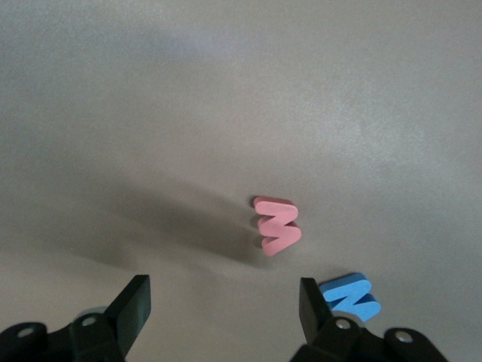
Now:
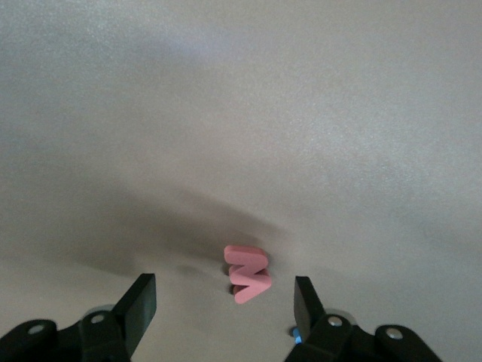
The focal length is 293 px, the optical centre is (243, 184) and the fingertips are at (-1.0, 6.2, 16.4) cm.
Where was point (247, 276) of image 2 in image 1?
[277, 227]
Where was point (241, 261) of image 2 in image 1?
[271, 212]
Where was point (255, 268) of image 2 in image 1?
[285, 220]
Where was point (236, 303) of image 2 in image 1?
[264, 256]
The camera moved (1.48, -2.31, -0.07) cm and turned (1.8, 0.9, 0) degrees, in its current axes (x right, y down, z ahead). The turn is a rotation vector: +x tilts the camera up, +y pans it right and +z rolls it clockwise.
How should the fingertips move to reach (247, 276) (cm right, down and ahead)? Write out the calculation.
In image 1: (277, 227)
Lens distortion: small
Corrected for the turn = (277, 227) rotated by (-1.8, -0.9, 0) degrees = (273, 236)
Shift in y = 236 - 276 = -40 px
Pixels from centre = 236 - 184 = 52 px
Depth = (focal length * move down - pixels from centre * move ahead) / shift = (293 * (-2.31) - 52 * (-0.07)) / (-40) = (-676.83 - (-3.64)) / (-40) = -673.19 / (-40) = 16.8 cm
Right of the camera = (x - centre x) * depth / focal length = (247 - 243) * 16.8 / 293 = 0.2 cm
Down from the camera = (y - centre y) * depth / focal length = (276 - 184) * 16.8 / 293 = 5.3 cm
Offset = (right, down, depth) - fingertips = (0.2, 5.3, 16.8) - (-1.0, 6.2, 16.4) = (1.2, -0.9, 0.4) cm
Between the fingers? yes
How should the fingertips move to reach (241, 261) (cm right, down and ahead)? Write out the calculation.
In image 1: (271, 212)
Lens distortion: small
Corrected for the turn = (271, 212) rotated by (-1.8, -0.9, 0) degrees = (266, 221)
Shift in y = 221 - 261 = -40 px
Pixels from centre = 221 - 184 = 37 px
Depth = (focal length * move down - pixels from centre * move ahead) / shift = (293 * (-2.31) - 37 * (-0.07)) / (-40) = (-676.83 - (-2.59)) / (-40) = -674.24 / (-40) = 16.9 cm
Right of the camera = (x - centre x) * depth / focal length = (241 - 243) * 16.9 / 293 = -0.1 cm
Down from the camera = (y - centre y) * depth / focal length = (261 - 184) * 16.9 / 293 = 4.4 cm
Offset = (right, down, depth) - fingertips = (-0.1, 4.4, 16.9) - (-1.0, 6.2, 16.4) = (0.9, -1.8, 0.5) cm
Between the fingers? maybe
